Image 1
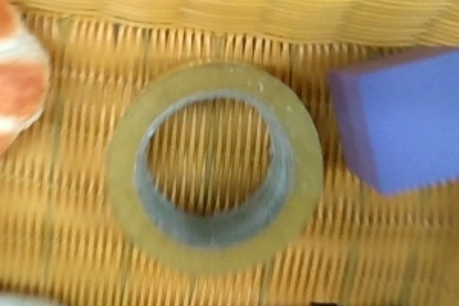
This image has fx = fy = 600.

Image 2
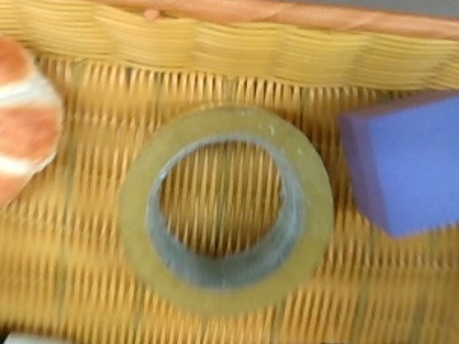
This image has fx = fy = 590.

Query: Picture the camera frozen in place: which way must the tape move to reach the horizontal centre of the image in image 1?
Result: right
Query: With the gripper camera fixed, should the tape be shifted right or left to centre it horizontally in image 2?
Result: right
